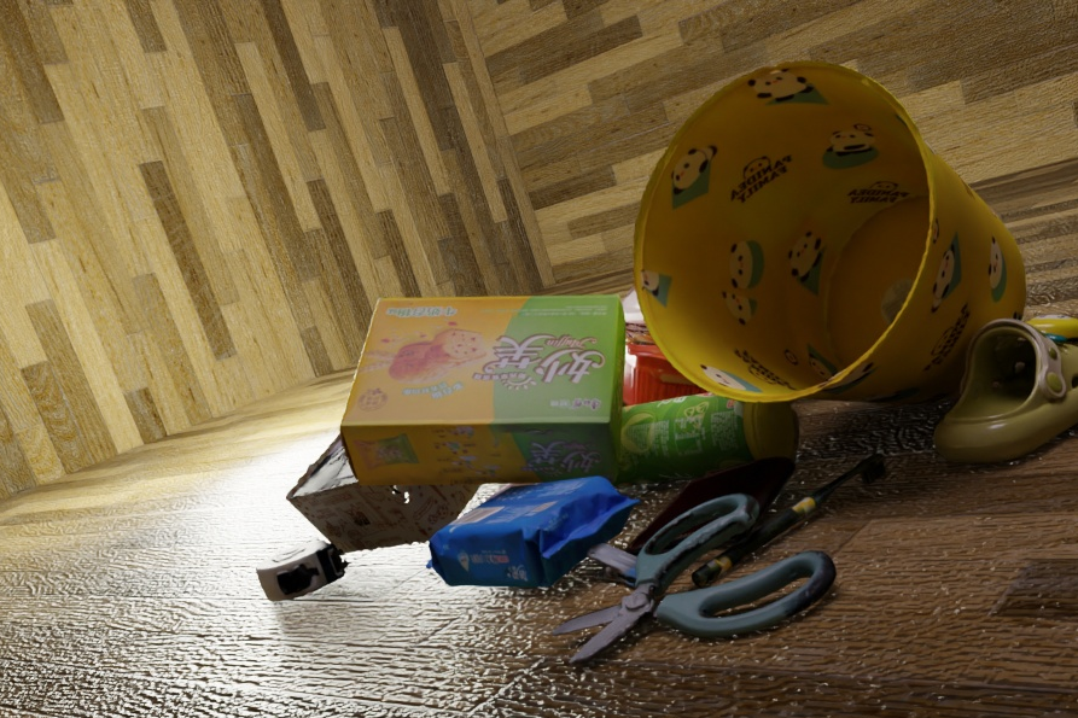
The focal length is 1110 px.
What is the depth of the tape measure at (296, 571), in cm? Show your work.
Opposite edges: (260, 586), (342, 554)
Actual size across the line of sight ≈ 7.5 cm
Apparent size = √((342 − 260)² + (586 − 554)²) = 88 px
Depth = focal length × actual size ÷ apparent size = 1110 × 7.5 ÷ 88 = 94.6 cm
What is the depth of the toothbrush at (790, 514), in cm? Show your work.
Opposite edges: (691, 581), (885, 459)
Actual size across the line of sight ≈ 15.1 cm
Apparent size = √((885 − 691)² + (581 − 459)²) = 229 px
Depth = focal length × actual size ÷ apparent size = 1110 × 15.1 ÷ 229 = 73.2 cm
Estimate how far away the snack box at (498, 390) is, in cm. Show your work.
Opposite edges: (349, 393), (621, 390)
Actual size across the line of sight ≈ 21.9 cm
Apparent size = √((621 − 349)² + (393 − 390)²) = 272 px
Depth = focal length × actual size ÷ apparent size = 1110 × 21.9 ÷ 272 = 89.4 cm
